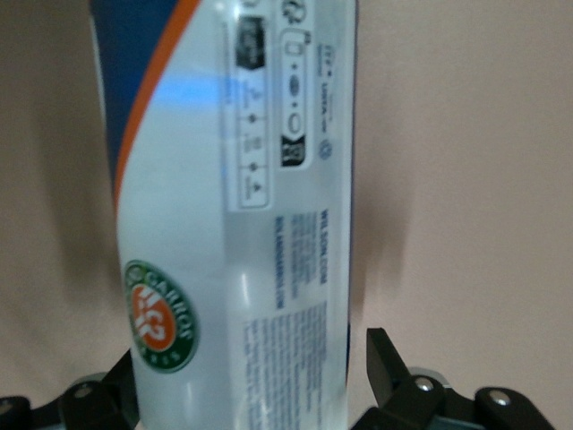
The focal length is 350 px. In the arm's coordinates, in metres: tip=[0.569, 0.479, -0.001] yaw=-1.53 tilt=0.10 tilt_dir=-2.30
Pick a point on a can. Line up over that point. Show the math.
Can: pixel (234, 225)
Where the gripper would land: (265, 342)
Offset right in the image ~ -0.006 m
Offset up in the image ~ 0.072 m
Image right, in the arm's axes = (cos(yaw), sin(yaw)) = (cos(-1.53), sin(-1.53)) = (0.041, -0.999)
Image up, in the arm's axes = (-sin(yaw), cos(yaw)) = (0.999, 0.041)
Move = offset right * image right + offset up * image up = -0.006 * (0.041, -0.999) + 0.072 * (0.999, 0.041) = (0.072, 0.009) m
Goal = tip + move = (0.569, 0.479) + (0.072, 0.009) = (0.641, 0.488) m
Length of the move = sqrt(0.072**2 + 0.009**2) = 0.073 m
Lined up already (within 0.02 m)? 0.073 >= 0.02, so no
